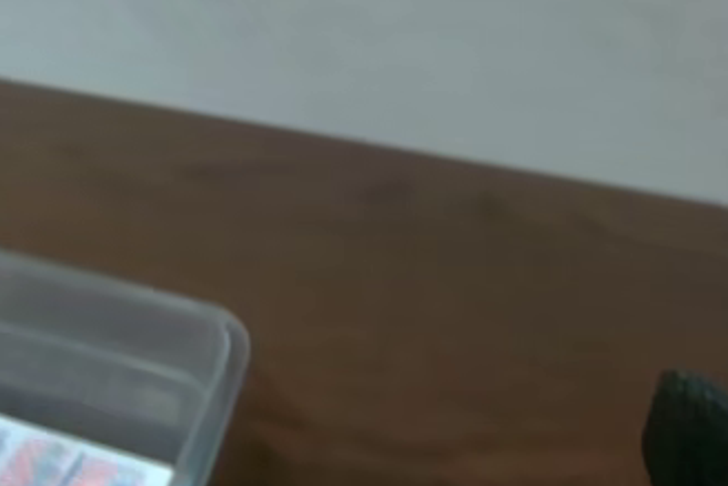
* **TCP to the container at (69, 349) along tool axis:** 6.2in
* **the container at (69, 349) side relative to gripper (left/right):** Left
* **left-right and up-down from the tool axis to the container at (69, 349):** Left: 3.5in, then down: 4.6in
